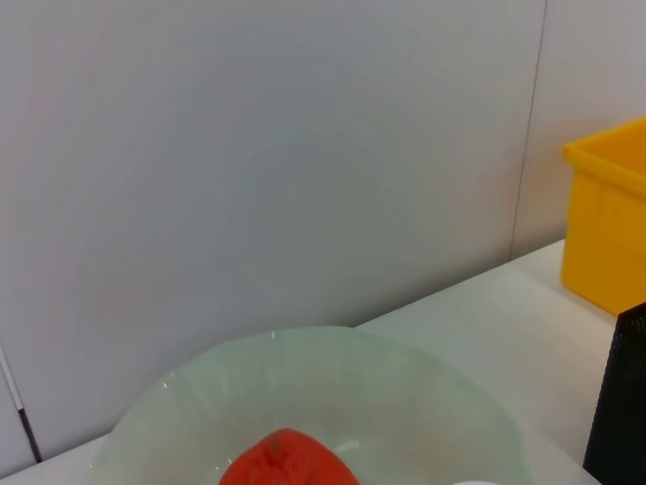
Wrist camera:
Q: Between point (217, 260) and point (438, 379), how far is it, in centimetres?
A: 15.3 centimetres
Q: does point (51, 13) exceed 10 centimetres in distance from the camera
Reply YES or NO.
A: YES
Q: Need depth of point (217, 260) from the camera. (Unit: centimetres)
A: 42.8 centimetres
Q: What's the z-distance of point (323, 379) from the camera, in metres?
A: 0.409 metres
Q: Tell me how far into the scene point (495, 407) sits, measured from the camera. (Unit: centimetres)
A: 36.7 centimetres
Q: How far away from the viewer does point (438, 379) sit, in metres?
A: 0.388 metres
